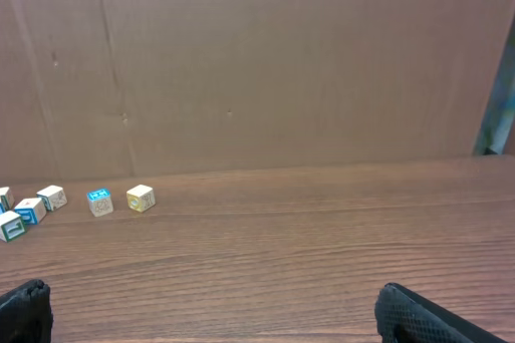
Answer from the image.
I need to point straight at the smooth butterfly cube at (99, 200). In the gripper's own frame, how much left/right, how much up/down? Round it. Left 19 cm, down 17 cm.
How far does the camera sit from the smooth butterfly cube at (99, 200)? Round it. ~50 cm.
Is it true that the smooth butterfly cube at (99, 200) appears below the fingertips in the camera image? No.
